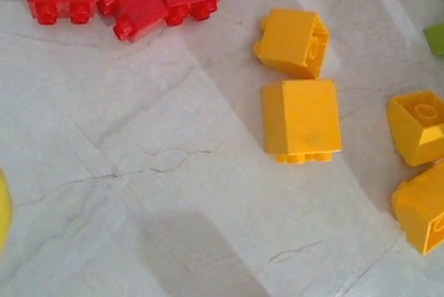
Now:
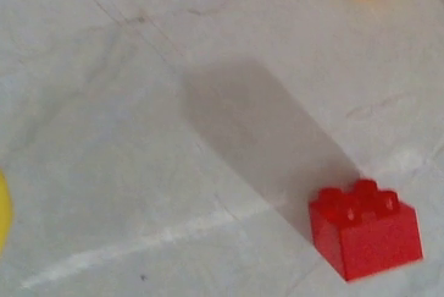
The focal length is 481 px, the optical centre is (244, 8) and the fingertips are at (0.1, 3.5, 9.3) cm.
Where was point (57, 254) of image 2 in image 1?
out of view
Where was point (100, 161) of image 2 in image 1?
[67, 295]
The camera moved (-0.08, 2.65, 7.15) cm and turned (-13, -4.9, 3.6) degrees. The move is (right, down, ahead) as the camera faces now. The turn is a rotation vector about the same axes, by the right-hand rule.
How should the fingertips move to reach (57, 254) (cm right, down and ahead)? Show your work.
In image 1: out of view, so can't triangulate
Depth ≈ 17.6 cm
Right of the camera = (x − centre x) × depth / focal length = (57 − 244) × 17.6 / 481 = -6.8 cm
Down from the camera = (y − centre y) × depth / focal length = (254 − 8) × 17.6 / 481 = 9.0 cm
From the fingertips = (right, down, depth) − fingertips = (-6.8, 9.0, 17.6) − (0.1, 3.5, 9.3) = (-6.9, 5.5, 8.3) cm
Between the fingers? no
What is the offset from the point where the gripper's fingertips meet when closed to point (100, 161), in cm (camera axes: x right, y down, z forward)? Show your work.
In image 1: (67, 295)
Lens distortion: small
Corrected for the turn = (67, 295) rotated by (13, 4.9, -3.6) degrees = (140, 166)
Shift in x = 140 − 100 = 40 px
Pixels from centre = 140 − 244 = -104 px
Depth = (focal length × move right − pixels from centre × move ahead) / shift = (481 × (-0.08) − (-104) × 7.15) / 40 = (-38.48 − (-743.6)) / 40 = 705.12 / 40 = 17.6 cm
Right of the camera = (x − centre x) × depth / focal length = (100 − 244) × 17.6 / 481 = -5.3 cm
Down from the camera = (y − centre y) × depth / focal length = (161 − 8) × 17.6 / 481 = 5.6 cm
From the fingertips = (right, down, depth) − fingertips = (-5.3, 5.6, 17.6) − (0.1, 3.5, 9.3) = (-5.4, 2.1, 8.3) cm
Between the fingers? no
